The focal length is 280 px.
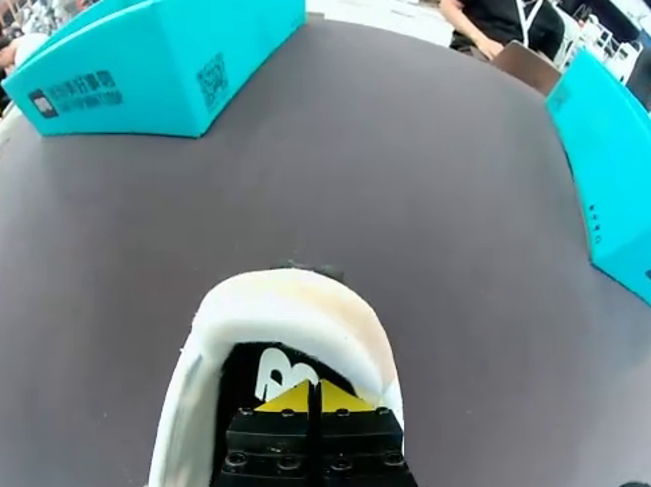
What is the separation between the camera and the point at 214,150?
223 millimetres

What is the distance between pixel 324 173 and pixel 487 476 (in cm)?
26.3

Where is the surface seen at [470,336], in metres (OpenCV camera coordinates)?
(0.101, 0.061, 0.169)

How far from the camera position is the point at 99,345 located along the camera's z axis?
0.151 meters

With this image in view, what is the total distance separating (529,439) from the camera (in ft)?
0.441

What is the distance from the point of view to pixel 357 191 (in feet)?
0.690

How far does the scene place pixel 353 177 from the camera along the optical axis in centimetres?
21.6

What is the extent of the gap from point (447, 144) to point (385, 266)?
0.145 meters

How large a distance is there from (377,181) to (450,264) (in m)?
0.083

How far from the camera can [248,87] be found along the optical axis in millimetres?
263

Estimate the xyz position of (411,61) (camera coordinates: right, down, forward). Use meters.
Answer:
(0.114, -0.247, 0.309)

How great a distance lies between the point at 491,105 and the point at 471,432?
1.167 feet

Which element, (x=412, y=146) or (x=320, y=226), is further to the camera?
(x=412, y=146)

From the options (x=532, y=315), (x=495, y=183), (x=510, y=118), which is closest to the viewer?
(x=532, y=315)

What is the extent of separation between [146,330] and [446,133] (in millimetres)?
307

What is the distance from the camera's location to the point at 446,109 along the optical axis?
266mm

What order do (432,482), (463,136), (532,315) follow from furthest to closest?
(463,136)
(532,315)
(432,482)

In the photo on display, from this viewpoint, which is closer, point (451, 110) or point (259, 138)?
point (259, 138)

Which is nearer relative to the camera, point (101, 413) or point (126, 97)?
point (101, 413)

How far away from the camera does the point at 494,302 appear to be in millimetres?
179

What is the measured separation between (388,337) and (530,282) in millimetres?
136

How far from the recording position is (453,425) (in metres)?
0.143

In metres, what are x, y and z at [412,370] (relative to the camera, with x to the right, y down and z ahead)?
(0.056, 0.078, 0.158)
